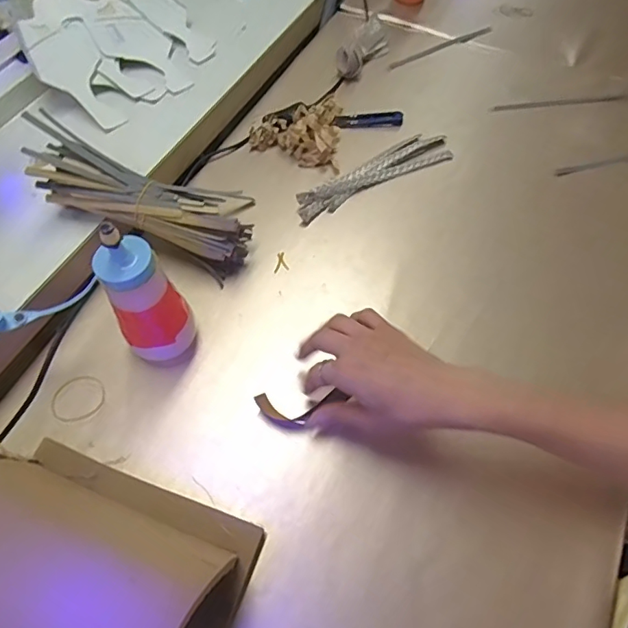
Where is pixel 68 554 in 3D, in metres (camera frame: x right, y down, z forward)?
(-0.153, 0.151, 0.317)

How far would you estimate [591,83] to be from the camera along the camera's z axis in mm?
669

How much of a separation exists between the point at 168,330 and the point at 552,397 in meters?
0.313

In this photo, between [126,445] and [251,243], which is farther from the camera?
[251,243]

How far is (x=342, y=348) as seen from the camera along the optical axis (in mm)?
398

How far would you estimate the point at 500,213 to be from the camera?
572 mm

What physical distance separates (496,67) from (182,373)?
602mm

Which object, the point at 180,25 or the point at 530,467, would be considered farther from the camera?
the point at 180,25

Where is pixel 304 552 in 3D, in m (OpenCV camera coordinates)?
(-0.008, 0.186, 0.395)

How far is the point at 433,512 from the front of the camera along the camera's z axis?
0.415m

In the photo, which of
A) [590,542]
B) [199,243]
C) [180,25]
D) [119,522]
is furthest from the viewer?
[180,25]

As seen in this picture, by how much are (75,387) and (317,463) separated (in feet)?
0.776

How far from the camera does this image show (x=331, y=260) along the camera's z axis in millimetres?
546

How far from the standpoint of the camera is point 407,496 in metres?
0.421

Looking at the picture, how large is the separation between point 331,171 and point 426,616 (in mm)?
463

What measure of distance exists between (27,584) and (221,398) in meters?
0.196

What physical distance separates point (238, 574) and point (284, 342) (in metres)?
0.208

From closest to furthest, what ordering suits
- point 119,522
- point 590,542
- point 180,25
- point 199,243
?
point 119,522 < point 590,542 < point 199,243 < point 180,25

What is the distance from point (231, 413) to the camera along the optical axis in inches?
17.81

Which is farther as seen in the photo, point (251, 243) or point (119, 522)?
point (251, 243)

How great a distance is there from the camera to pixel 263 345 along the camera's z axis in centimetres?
49.6

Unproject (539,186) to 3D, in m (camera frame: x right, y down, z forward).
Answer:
(0.267, -0.151, 0.600)

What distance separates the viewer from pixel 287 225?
56.8cm
